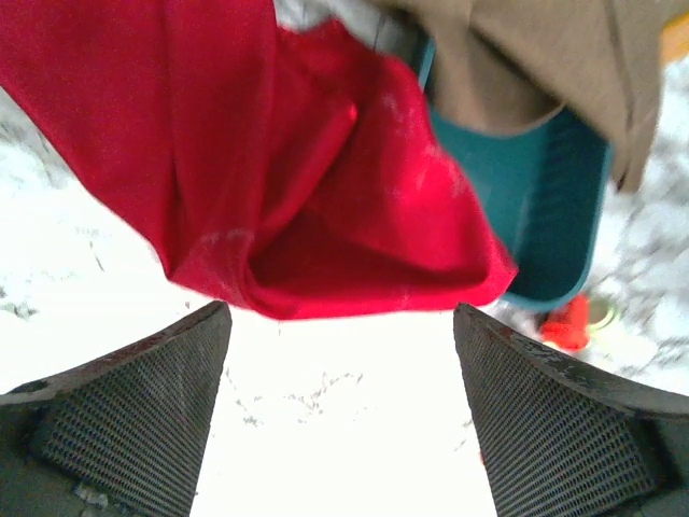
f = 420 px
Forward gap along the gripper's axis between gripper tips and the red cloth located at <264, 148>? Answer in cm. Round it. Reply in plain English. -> Around 12 cm forward.
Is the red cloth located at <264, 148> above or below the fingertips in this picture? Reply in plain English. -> The red cloth located at <264, 148> appears above the fingertips in the picture.
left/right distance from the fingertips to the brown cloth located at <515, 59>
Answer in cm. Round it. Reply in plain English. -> It comes to 12 cm right.
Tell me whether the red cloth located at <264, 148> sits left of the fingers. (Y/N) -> Y.
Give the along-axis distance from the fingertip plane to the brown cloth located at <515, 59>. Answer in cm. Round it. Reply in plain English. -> The brown cloth located at <515, 59> is 21 cm ahead.
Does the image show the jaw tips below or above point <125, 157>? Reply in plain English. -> The jaw tips appear below point <125, 157> in the image.
